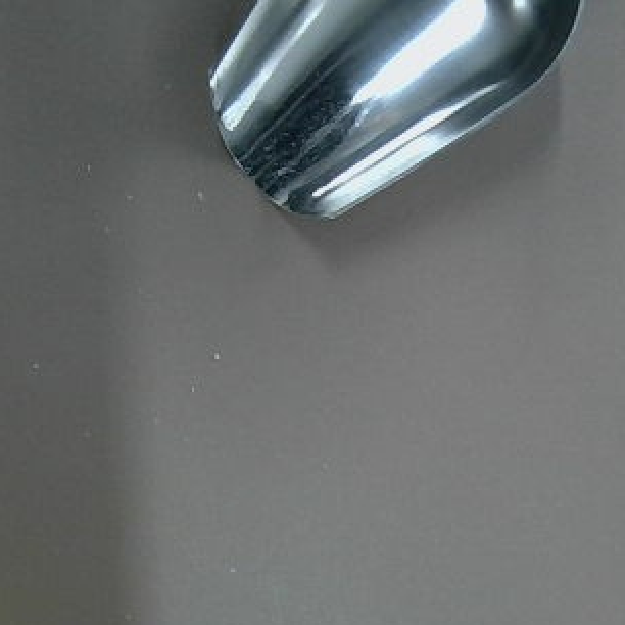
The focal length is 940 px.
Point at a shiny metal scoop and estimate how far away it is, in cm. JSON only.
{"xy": [382, 45], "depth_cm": 34.5}
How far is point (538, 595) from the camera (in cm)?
39.5
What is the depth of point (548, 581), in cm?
39.4
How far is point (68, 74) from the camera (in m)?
0.36
